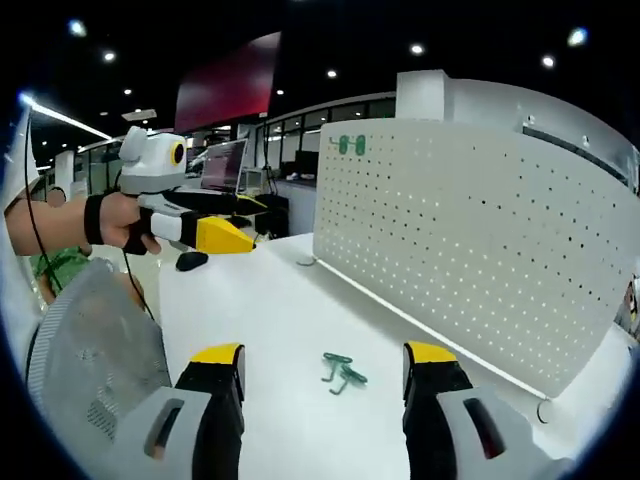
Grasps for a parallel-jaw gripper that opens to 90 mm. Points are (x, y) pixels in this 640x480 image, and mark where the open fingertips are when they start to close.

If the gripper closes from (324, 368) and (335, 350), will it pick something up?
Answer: Yes

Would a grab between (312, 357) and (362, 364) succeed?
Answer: Yes

